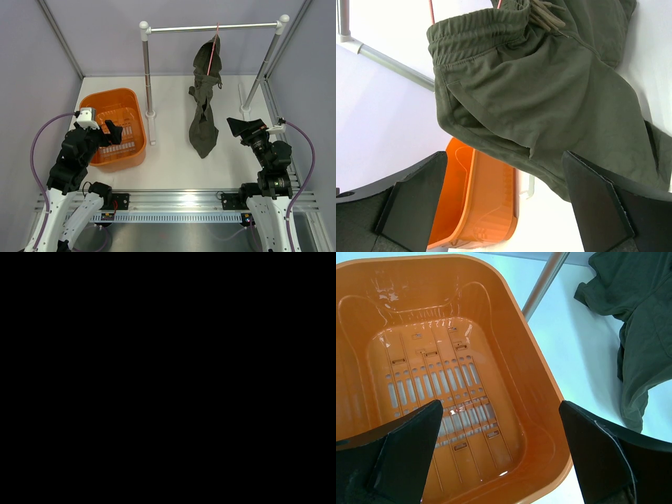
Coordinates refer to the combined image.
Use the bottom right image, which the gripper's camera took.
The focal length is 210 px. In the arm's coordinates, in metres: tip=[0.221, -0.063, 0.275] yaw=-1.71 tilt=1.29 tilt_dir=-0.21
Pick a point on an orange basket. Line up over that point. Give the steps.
Orange basket: at (535, 373)
Where the gripper would land: (472, 444)
Offset right in the image: about 0.080 m
Offset up in the image: about 0.096 m
Image right, in the arm's axes = (cos(yaw), sin(yaw)) = (cos(-1.71), sin(-1.71)) = (-0.139, -0.990)
Image up, in the arm's axes = (-sin(yaw), cos(yaw)) = (0.990, -0.139)
Move = offset right * image right + offset up * image up = 0.080 * (-0.139, -0.990) + 0.096 * (0.990, -0.139) = (0.084, -0.093) m
Goal = tip + move = (0.221, -0.063) + (0.084, -0.093) = (0.305, -0.156) m
Length of the move = sqrt(0.084^2 + (-0.093)^2) = 0.125 m
Lined up already (within 0.02 m)? 0.125 >= 0.02, so no
